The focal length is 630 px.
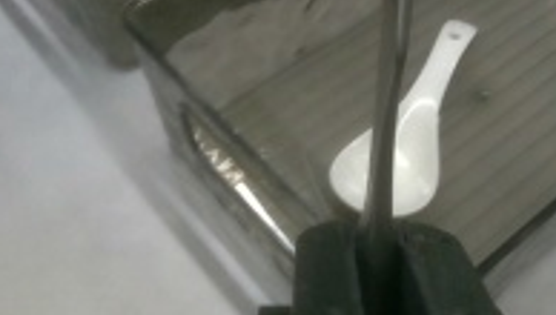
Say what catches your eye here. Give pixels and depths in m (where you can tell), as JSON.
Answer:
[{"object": "white spoon", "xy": [411, 133], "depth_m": 0.267}, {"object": "long thin metal utensil", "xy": [396, 44]}]

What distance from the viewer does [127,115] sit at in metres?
0.303

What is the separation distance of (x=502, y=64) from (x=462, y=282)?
253mm

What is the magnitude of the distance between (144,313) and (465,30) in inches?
7.87

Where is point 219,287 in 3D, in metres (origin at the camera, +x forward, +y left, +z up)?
(0.250, 0.023, -0.053)

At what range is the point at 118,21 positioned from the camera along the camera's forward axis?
0.297 metres

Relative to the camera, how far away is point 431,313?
0.072 metres

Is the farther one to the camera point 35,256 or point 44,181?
point 44,181

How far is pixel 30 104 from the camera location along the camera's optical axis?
31.0 centimetres

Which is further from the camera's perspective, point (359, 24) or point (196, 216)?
point (359, 24)

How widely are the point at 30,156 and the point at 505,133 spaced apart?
218mm

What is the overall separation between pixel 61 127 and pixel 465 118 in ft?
0.619

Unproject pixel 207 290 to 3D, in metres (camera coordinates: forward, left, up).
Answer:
(0.249, 0.028, -0.054)

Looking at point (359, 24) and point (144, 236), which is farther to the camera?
point (359, 24)

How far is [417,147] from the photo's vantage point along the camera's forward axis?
263mm

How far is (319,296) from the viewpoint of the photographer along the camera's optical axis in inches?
2.99

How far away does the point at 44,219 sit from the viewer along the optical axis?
0.273 metres

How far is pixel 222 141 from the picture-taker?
0.206m
